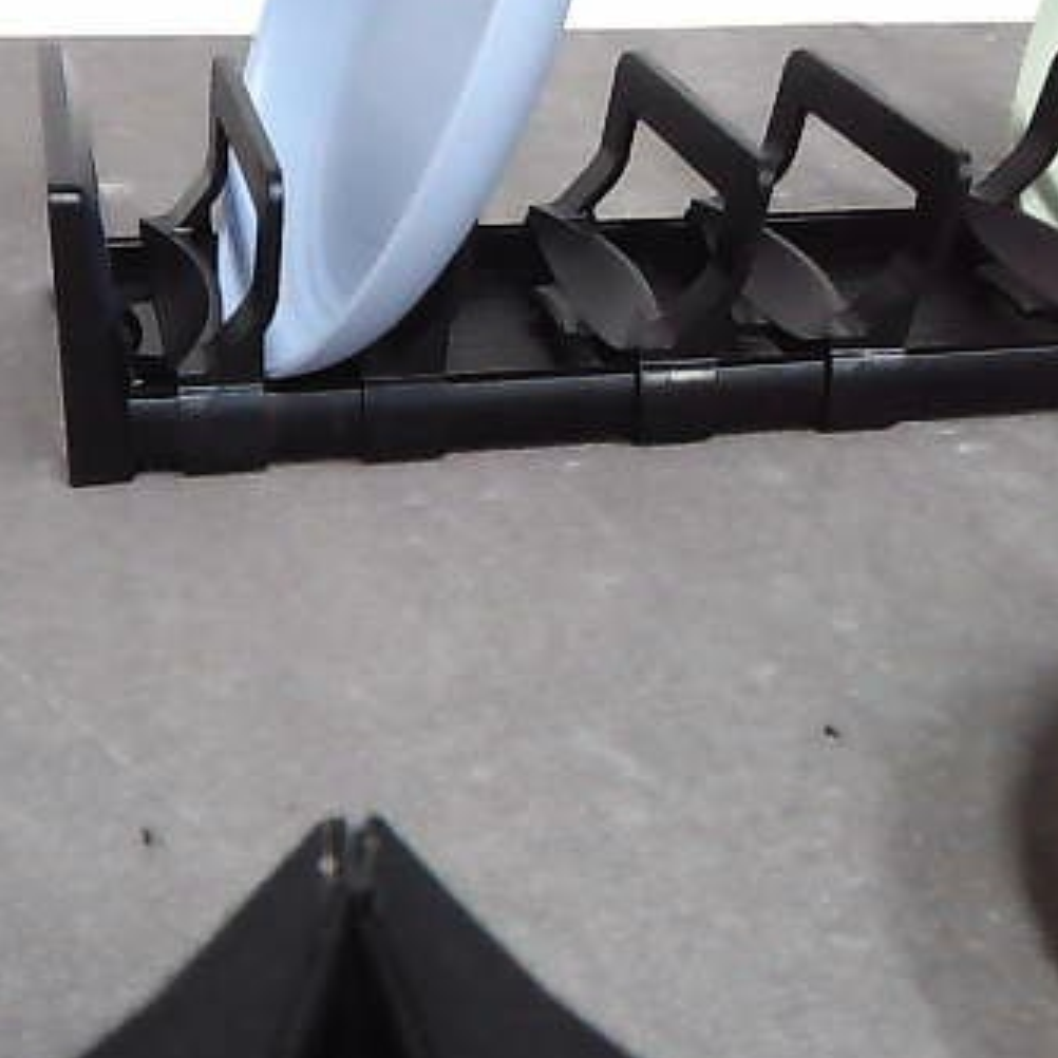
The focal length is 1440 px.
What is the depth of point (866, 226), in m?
0.507
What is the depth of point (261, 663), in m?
0.320
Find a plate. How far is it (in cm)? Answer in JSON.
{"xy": [413, 20], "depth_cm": 40.6}
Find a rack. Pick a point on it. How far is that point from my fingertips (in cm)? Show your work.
Where the fingertips would meet: at (349, 866), depth ≈ 13.3 cm
Rack: at (828, 302), depth ≈ 42.8 cm
Forward = object depth - fingertip depth = 42.8 - 13.3 = 29.5 cm
Right of the fingertips ≈ 14.2 cm
Down from the fingertips ≈ -10.8 cm
Distance = √(forward² + right² + down²) = √(29.5² + 14.2² + (-10.8)²) = 34.5 cm
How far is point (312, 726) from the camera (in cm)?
30.3
